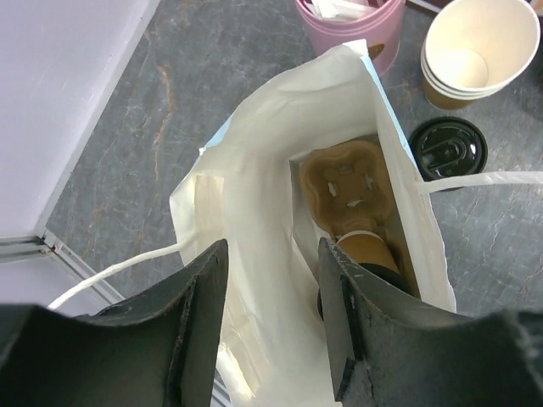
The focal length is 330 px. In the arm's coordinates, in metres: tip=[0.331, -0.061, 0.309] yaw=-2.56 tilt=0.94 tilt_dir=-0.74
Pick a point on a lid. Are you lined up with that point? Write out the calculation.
Lid: pixel (447, 144)
Going straight down, the gripper lands at: (346, 225)
Gap right in the image ≈ 0.115 m
Gap up in the image ≈ 0.095 m
Image right, in the arm's axes = (cos(yaw), sin(yaw)) = (cos(-2.56), sin(-2.56)) = (-0.836, -0.549)
Image up, in the arm's axes = (-sin(yaw), cos(yaw)) = (0.549, -0.836)
Move = gap right · image right + gap up · image up = 0.115 · (-0.836, -0.549) + 0.095 · (0.549, -0.836) = (-0.044, -0.143) m
New position = tip + move = (0.331, -0.061) + (-0.044, -0.143) = (0.287, -0.204) m
Length of the move = √((-0.044)² + (-0.143)²) = 0.150 m
Lined up (within 0.02 m)? 0.150 ≥ 0.02, so no
